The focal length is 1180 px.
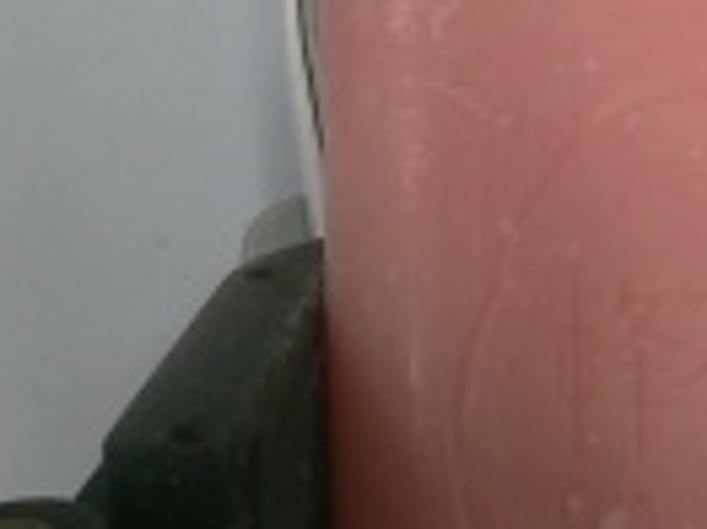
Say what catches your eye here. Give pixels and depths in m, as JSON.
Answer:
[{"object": "pink soap bar", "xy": [688, 434], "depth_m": 0.076}]

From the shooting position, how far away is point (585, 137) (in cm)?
7.7

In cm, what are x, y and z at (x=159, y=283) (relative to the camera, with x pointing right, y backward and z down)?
(-2.9, -19.4, 0.3)

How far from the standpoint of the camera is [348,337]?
3.37 inches

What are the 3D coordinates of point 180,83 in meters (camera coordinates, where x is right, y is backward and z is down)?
(-0.027, -0.198, -0.029)

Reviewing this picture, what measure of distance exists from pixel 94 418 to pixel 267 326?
11.4cm

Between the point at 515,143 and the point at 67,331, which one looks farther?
the point at 67,331

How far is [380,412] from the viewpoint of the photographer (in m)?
0.08

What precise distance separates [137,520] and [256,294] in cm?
2.4

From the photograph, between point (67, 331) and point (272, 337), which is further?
point (67, 331)

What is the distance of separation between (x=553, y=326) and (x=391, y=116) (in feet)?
0.06

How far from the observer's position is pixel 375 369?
84 millimetres

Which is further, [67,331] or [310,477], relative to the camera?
[67,331]

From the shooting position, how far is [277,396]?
0.08 meters

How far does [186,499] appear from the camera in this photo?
0.07 metres

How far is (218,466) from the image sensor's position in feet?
0.23

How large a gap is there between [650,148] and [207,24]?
134 millimetres

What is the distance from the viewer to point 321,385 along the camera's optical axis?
87 millimetres
